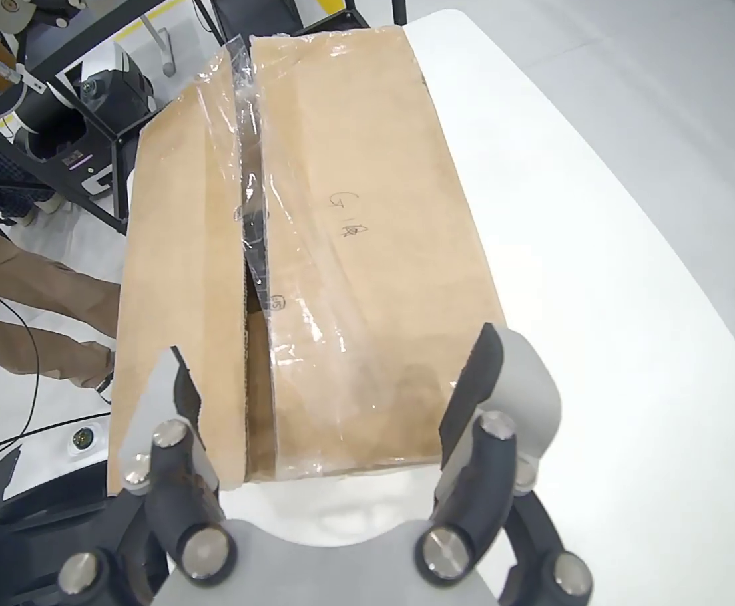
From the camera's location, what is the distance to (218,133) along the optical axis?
0.223 metres

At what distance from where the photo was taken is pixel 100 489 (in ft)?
1.838

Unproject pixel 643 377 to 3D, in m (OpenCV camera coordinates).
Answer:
(0.244, 0.067, 0.287)

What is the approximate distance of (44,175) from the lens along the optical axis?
0.545 meters

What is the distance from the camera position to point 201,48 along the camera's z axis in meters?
1.472

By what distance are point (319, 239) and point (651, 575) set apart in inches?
14.13

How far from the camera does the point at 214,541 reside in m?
0.055

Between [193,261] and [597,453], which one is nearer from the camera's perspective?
[193,261]

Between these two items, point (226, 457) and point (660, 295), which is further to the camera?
point (660, 295)

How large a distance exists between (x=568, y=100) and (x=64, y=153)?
171.2cm

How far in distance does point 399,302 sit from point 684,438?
28.8 centimetres

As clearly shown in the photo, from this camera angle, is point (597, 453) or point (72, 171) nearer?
point (597, 453)

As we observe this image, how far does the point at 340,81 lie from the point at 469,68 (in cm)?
31.0

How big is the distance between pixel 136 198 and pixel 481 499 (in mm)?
300

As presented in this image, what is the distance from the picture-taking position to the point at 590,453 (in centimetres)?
27.3

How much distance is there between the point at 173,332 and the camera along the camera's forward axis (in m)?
0.186

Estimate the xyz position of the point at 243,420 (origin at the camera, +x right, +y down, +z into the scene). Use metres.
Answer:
(-0.064, 0.061, 0.156)

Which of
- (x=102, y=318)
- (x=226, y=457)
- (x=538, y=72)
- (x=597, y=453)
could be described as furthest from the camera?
(x=538, y=72)

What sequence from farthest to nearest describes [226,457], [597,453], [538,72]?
[538,72] → [597,453] → [226,457]

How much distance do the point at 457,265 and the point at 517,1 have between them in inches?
68.18

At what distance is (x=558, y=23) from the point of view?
1225mm

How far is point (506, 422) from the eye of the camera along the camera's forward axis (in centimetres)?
7.7

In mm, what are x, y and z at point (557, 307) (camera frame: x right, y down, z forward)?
(184, 7, 321)
